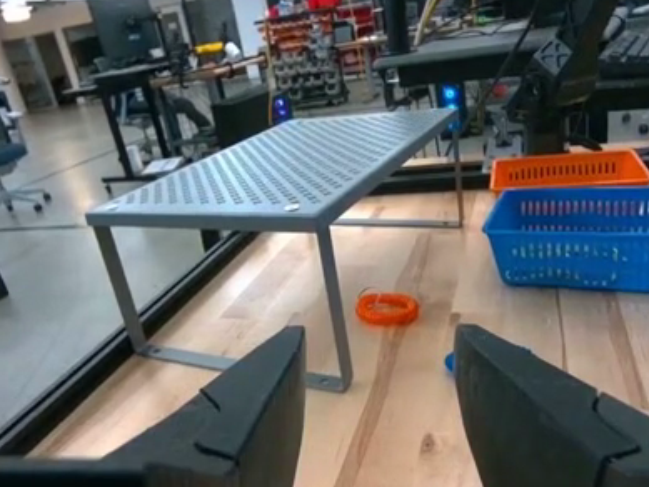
Estimate the distance between the camera and the grey perforated stand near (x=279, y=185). In cm, please.
Answer:
~40.9 cm.
To get my fingers lined up with the grey perforated stand, which way and how far do I move sideways? In cm, please.
Answer:
5.2 cm left.
